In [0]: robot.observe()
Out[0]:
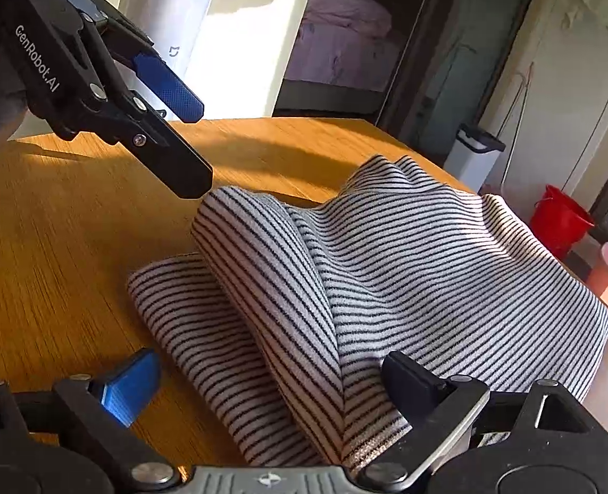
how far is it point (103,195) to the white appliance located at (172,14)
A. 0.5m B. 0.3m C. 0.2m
B.
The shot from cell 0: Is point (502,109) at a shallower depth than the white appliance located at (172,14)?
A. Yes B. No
B.
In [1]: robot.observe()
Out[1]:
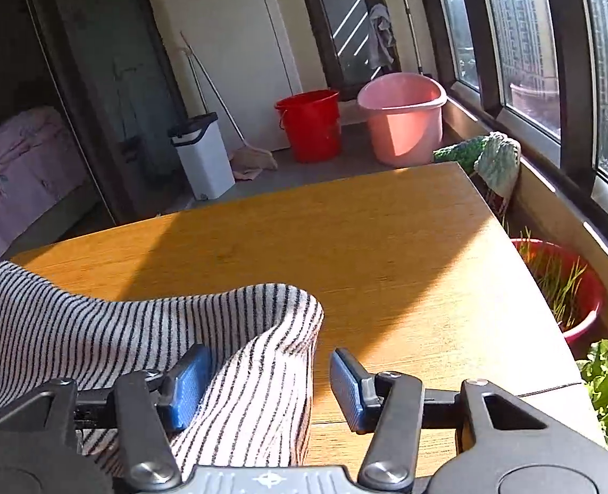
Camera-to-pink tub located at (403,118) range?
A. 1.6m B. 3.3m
A.
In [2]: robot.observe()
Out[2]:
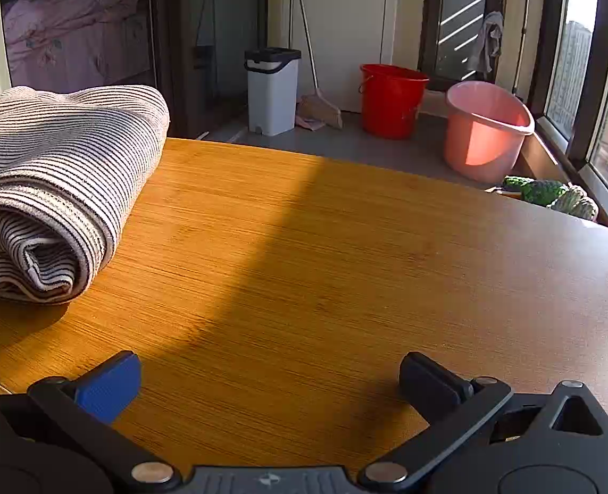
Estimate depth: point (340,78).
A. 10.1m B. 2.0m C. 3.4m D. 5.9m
B.
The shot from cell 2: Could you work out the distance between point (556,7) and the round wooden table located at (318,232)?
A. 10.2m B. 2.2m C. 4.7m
B.
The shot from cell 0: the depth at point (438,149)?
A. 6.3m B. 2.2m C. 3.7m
B.
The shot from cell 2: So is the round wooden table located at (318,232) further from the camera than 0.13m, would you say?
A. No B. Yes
B.
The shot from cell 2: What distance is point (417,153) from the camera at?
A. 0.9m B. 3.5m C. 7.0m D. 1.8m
D.
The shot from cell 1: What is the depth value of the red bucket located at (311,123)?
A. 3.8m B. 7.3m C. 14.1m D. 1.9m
D.
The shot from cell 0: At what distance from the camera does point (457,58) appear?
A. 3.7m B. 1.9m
B.
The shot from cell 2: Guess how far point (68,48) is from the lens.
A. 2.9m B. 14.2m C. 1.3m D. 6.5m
C.
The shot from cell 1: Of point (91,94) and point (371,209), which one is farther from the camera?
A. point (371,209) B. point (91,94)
B.
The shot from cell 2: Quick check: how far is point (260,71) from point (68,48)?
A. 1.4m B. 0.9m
B.
